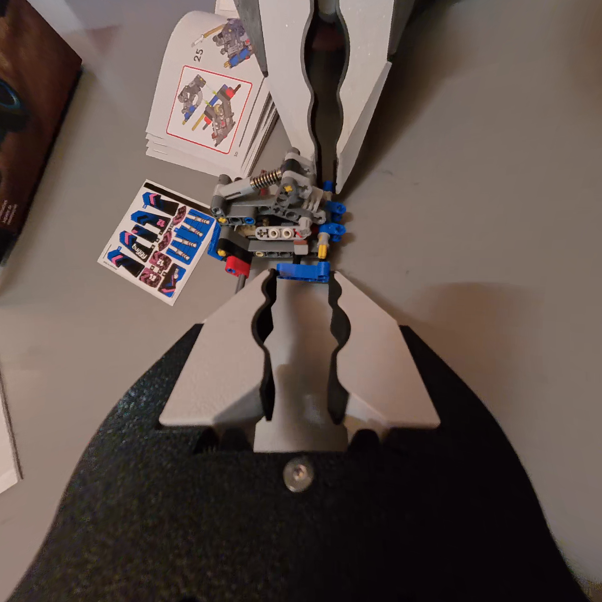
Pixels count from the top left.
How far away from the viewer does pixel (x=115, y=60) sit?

Somewhere near 25 cm.

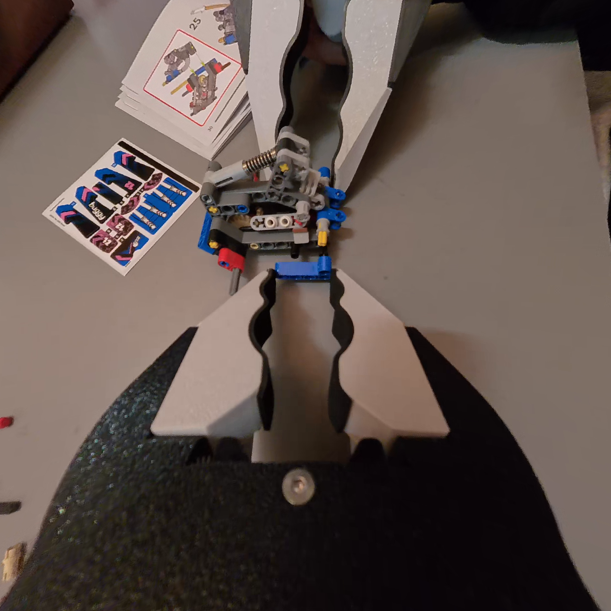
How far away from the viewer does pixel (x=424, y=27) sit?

Somewhere near 22 cm.

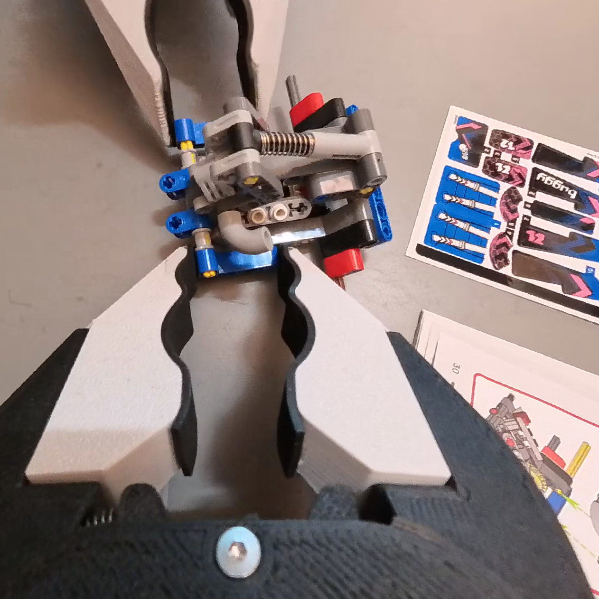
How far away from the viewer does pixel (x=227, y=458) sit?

Somewhere near 14 cm.

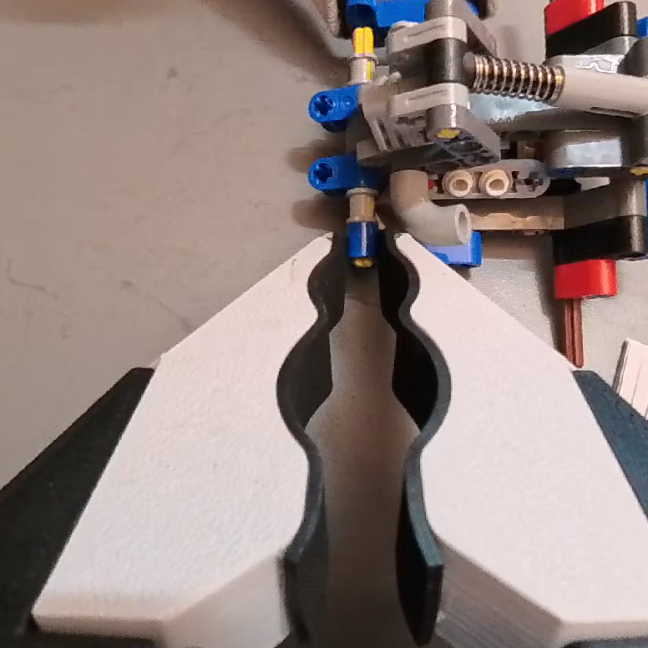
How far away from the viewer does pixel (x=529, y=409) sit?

Somewhere near 9 cm.

